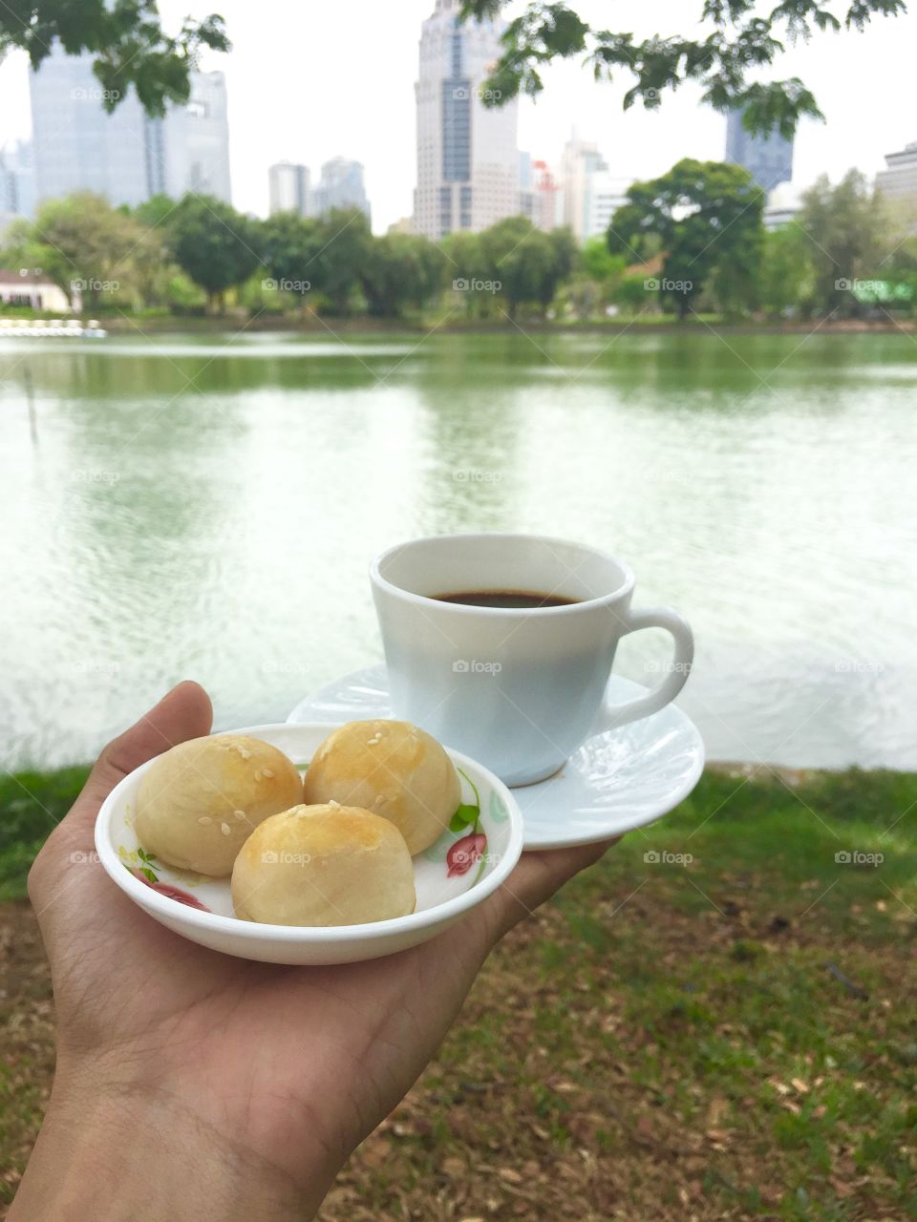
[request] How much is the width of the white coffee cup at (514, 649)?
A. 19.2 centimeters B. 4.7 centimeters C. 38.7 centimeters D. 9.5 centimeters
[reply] D
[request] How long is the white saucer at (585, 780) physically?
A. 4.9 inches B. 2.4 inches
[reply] A
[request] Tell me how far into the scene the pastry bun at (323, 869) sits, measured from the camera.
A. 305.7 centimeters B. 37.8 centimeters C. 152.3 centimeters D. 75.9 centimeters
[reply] B
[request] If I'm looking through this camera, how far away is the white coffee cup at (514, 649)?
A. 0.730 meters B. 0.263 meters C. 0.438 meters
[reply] C
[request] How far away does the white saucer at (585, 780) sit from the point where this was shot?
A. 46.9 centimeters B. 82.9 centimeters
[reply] A
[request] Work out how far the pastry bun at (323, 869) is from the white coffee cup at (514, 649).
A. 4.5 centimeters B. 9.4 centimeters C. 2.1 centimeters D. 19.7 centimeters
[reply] B
